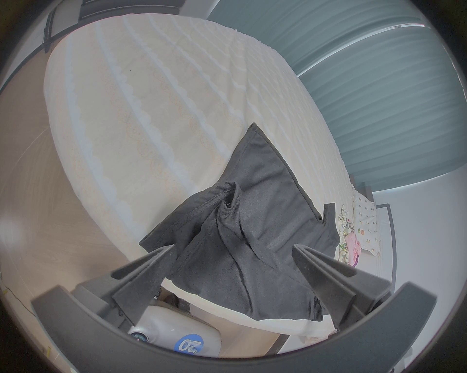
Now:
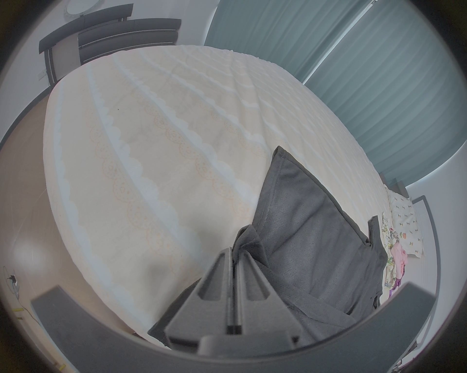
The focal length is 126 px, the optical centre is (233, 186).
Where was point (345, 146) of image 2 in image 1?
[319, 140]
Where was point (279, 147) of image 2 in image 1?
[253, 123]
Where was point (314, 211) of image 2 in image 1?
[273, 175]
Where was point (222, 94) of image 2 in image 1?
[217, 72]
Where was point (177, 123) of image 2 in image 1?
[179, 90]
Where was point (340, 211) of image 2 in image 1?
[296, 184]
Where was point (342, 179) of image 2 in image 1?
[305, 163]
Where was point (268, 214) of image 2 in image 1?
[236, 165]
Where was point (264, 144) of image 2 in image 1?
[242, 119]
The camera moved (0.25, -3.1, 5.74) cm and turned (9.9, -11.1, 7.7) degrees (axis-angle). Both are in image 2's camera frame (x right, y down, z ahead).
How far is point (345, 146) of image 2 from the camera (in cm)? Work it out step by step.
In image 1: (319, 140)
Lens distortion: too large to triangulate
Depth ~ 44.2 cm
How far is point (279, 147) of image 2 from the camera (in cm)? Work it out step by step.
In image 1: (253, 123)
Lens distortion: too large to triangulate
Depth ~ 18.5 cm
